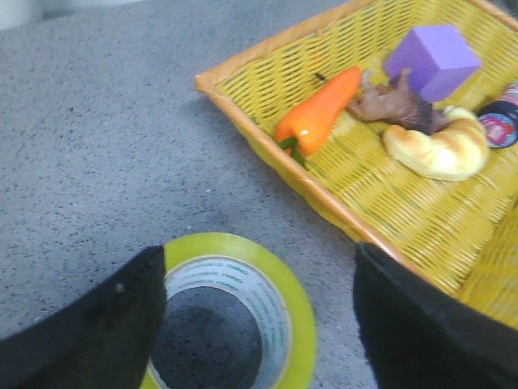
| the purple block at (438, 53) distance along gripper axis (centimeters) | 32.1 |
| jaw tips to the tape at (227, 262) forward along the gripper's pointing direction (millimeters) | 115 |
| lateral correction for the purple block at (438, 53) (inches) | right: 7.2 |
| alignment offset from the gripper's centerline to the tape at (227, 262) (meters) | left: 0.017; down: 0.063 |
